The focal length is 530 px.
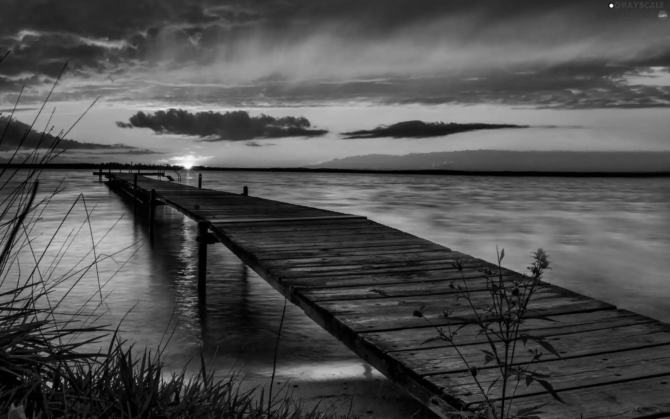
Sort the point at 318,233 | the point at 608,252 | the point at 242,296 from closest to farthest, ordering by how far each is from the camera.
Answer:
the point at 318,233 < the point at 242,296 < the point at 608,252

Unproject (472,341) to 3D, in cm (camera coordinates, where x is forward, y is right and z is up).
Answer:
(305, 79, -76)

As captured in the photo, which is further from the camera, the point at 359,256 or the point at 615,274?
the point at 615,274

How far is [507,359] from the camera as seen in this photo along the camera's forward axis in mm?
2796

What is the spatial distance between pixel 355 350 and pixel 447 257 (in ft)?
8.78

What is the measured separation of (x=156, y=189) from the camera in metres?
19.5

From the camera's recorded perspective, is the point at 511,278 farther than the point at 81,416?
Yes

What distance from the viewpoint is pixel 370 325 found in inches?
134

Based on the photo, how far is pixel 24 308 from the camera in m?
3.03

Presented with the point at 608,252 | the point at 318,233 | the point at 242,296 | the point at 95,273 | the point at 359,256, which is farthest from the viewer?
the point at 608,252

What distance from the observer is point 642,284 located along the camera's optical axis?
459 inches

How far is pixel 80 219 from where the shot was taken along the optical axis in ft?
72.5

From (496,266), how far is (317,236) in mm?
3077

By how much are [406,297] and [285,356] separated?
280 cm

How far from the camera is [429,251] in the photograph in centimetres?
609

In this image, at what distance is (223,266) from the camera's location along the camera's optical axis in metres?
11.9

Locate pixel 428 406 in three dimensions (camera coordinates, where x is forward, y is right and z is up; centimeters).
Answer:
(253, 45, -94)

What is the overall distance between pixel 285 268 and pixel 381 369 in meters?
2.36

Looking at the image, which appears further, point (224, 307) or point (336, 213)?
point (336, 213)

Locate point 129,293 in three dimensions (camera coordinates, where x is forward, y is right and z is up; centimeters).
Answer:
(945, -368, -150)

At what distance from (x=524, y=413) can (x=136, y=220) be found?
2046 centimetres

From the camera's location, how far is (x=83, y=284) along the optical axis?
33.4 feet

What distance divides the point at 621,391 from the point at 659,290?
1031 cm
